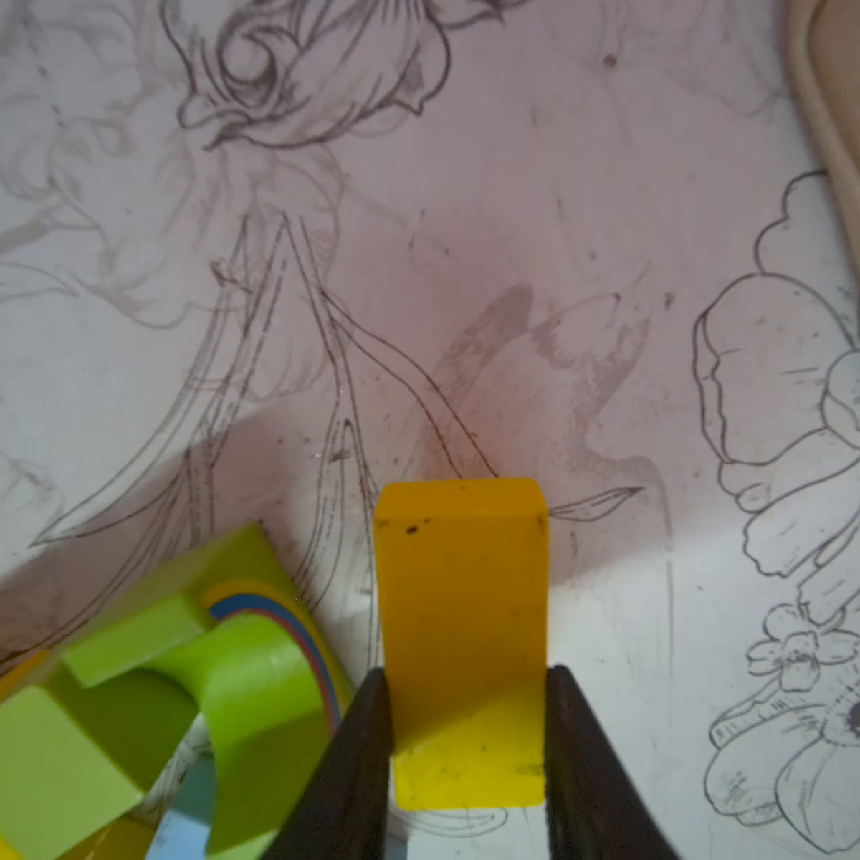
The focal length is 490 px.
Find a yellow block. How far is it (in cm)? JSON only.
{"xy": [461, 588], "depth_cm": 8.7}
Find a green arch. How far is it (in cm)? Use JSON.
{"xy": [244, 671], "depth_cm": 10.6}
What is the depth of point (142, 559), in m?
0.11
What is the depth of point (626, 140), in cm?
9.6
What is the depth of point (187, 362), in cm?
10.5
